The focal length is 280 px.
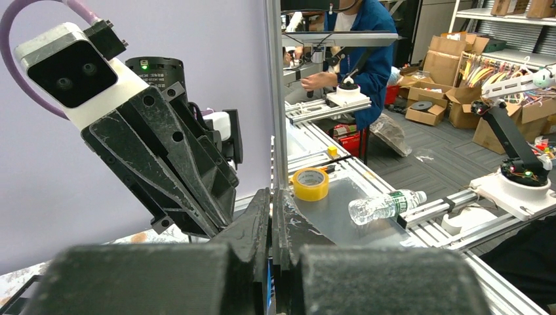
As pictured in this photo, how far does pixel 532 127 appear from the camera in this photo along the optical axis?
7.833 ft

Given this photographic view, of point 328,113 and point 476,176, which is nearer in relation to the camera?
point 328,113

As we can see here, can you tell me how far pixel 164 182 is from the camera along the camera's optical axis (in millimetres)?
175

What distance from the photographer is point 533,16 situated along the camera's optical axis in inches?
104.75

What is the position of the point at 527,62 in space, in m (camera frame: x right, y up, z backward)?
(2.286, 0.901, -2.570)

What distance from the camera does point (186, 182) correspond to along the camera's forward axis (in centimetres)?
17.6

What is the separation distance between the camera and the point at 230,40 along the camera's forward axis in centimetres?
63.5

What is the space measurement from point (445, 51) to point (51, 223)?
147.20 inches

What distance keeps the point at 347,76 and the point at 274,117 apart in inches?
28.56

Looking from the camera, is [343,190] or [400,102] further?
[400,102]

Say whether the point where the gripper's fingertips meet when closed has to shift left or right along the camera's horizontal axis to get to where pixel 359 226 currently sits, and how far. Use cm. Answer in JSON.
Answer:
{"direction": "right", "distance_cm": 20.9}

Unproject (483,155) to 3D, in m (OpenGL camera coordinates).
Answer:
(1.736, 0.046, -2.372)

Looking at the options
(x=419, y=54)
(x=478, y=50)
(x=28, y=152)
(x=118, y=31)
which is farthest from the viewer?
(x=419, y=54)

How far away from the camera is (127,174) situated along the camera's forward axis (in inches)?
7.94

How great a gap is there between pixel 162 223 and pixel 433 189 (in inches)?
86.02

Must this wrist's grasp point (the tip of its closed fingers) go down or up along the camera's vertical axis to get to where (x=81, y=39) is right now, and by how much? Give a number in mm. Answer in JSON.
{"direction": "up", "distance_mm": 95}

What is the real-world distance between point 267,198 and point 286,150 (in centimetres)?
68.5

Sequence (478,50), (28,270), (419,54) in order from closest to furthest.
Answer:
(28,270)
(478,50)
(419,54)

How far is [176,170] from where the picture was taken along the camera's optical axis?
18.3 centimetres

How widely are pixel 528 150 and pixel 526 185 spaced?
0.282 feet

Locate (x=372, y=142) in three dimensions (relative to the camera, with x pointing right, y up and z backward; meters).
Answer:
(0.871, 0.174, -2.645)

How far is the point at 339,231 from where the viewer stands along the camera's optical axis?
0.717 metres

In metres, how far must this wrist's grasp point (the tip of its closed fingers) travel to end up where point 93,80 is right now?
0.156

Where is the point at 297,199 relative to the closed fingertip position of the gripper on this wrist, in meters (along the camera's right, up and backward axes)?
(0.057, -0.094, -0.680)

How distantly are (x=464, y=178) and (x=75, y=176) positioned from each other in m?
2.392

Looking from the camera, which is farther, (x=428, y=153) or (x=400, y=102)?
(x=400, y=102)

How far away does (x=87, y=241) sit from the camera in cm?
73.3
